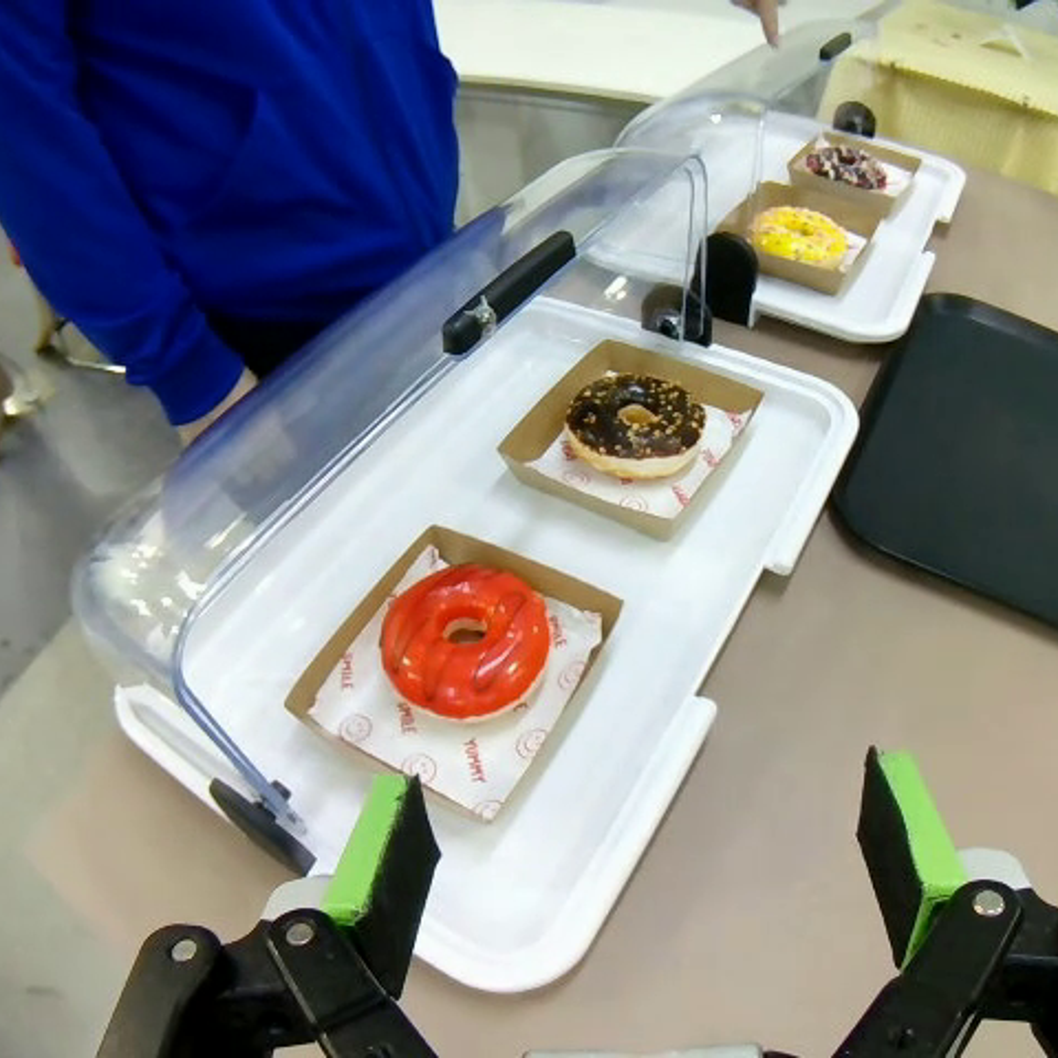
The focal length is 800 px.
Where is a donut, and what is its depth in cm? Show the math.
Pixel: (459, 677)
Opposite edges: (380, 642), (549, 642)
Apparent size = 549 - 380 = 169 px
Physical size: about 9.1 cm
Depth = focal length * physical size / apparent size = 800 * 9.1 / 169 = 43.1 cm
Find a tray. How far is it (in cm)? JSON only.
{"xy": [1008, 472], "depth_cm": 53.6}
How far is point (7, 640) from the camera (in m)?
1.639
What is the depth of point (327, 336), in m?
0.355
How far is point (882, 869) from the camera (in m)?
0.116
